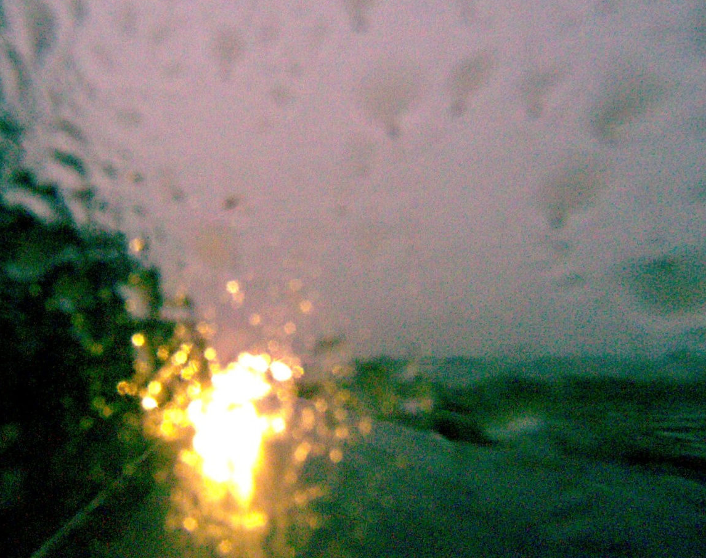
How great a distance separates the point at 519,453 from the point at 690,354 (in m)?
11.8

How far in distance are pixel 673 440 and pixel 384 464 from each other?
17714mm

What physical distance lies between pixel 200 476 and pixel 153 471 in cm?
114

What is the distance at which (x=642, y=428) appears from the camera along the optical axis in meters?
28.9

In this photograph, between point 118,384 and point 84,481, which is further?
point 118,384

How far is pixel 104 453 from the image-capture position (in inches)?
492

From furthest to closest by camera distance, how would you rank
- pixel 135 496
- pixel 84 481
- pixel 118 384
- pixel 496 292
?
1. pixel 118 384
2. pixel 84 481
3. pixel 135 496
4. pixel 496 292

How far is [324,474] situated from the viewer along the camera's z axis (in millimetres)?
8898

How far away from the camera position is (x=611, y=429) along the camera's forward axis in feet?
93.4

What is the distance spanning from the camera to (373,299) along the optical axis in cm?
302

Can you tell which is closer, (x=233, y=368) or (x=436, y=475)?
(x=233, y=368)

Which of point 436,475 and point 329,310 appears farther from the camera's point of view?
point 436,475

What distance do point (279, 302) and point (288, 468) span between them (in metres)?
7.56

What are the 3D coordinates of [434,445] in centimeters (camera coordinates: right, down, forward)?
(185, 398, 1374)

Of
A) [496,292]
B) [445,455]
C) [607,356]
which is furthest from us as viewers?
[445,455]

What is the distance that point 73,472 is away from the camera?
9805 mm

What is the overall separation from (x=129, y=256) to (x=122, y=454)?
21.2m

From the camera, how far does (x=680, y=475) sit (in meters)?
12.6

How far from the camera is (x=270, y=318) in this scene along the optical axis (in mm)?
2832

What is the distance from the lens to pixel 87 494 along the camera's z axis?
24.3ft

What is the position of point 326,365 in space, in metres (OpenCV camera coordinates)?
(-0.13, 0.39, 2.55)

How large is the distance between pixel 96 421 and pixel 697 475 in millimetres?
19470

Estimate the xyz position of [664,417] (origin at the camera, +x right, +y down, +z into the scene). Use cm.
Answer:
(1710, 810, 3566)
